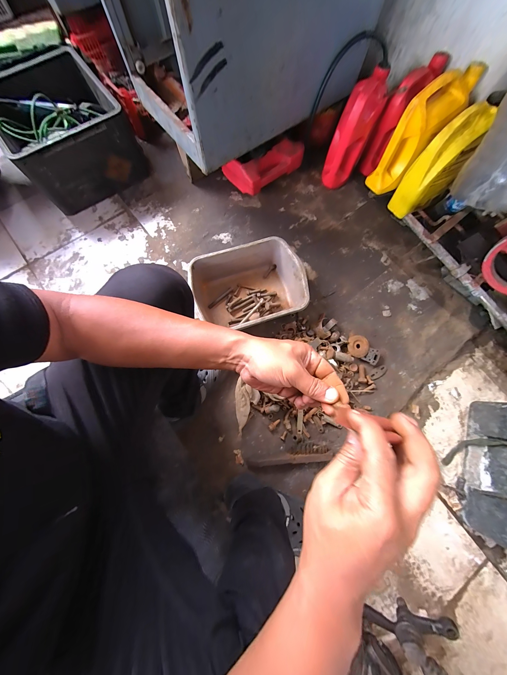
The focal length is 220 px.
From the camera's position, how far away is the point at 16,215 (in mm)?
789

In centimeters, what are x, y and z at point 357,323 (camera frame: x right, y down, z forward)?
(35.5, -4.8, 75.2)

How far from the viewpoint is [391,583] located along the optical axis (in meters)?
0.583

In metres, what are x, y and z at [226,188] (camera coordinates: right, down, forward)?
(-0.106, -0.582, 0.861)

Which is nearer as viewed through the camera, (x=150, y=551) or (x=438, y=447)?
(x=150, y=551)

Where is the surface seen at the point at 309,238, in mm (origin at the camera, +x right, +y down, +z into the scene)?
(208, -370, 827)

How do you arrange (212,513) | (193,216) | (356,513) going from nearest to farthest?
1. (356,513)
2. (212,513)
3. (193,216)

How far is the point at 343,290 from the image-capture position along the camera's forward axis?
2.545ft

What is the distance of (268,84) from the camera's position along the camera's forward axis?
550 mm

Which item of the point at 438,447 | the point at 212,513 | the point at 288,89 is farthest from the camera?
the point at 438,447

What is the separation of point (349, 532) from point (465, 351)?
0.857 meters

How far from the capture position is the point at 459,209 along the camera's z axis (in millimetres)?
690

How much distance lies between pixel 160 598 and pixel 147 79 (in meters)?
1.155

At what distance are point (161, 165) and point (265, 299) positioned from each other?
2.220 ft

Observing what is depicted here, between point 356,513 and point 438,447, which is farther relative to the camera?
point 438,447

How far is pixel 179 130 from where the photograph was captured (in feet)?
2.081

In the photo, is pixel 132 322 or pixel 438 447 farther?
pixel 438 447

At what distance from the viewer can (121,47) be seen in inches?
22.13

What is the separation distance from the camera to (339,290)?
0.774 metres

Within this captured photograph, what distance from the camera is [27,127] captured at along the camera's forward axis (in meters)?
0.693

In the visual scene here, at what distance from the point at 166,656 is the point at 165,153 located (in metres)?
1.284

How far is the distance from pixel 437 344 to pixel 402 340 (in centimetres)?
10.5

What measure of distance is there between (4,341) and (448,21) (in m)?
1.133
